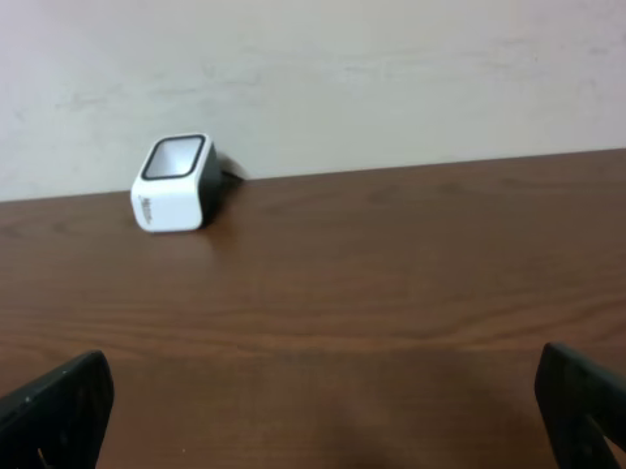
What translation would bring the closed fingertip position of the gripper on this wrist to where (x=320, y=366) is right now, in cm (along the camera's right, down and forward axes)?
(0.5, 6.2, 21.5)

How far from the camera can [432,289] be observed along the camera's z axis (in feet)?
1.19

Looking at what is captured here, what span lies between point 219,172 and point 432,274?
335 mm

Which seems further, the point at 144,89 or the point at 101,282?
the point at 144,89

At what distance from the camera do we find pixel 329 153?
59.3 centimetres

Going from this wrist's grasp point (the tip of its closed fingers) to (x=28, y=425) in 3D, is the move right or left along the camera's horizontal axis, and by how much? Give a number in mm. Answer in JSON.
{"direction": "left", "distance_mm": 48}

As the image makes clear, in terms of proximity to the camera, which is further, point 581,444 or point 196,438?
point 196,438

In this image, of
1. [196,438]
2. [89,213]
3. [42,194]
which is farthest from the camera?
[42,194]

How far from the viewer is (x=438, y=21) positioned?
492 mm

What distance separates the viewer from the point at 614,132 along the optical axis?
1.749 feet

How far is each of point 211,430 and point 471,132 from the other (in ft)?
1.55

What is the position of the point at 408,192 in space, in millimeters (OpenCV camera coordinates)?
(118, -52, 522)

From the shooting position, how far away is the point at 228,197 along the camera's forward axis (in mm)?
587

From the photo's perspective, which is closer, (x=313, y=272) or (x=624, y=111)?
(x=313, y=272)

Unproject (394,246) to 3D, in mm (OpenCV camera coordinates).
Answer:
(82, 12, 426)

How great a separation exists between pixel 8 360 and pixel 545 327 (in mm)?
440

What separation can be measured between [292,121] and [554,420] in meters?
0.53

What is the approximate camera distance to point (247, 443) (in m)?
0.27

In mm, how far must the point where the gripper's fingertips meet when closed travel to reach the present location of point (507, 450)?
201

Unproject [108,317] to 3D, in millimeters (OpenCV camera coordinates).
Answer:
(-190, 77, 395)

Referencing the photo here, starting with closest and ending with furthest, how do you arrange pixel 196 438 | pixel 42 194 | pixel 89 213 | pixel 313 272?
pixel 196 438 → pixel 313 272 → pixel 89 213 → pixel 42 194

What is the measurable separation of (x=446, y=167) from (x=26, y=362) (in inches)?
20.21

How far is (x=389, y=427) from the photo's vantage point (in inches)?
10.25

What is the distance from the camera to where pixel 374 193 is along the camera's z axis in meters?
0.53

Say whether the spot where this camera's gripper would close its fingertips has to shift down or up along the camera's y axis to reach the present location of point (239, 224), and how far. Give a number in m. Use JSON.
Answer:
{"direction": "up", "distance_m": 0.046}

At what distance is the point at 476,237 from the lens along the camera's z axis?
16.49 inches

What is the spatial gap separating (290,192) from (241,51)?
0.620 feet
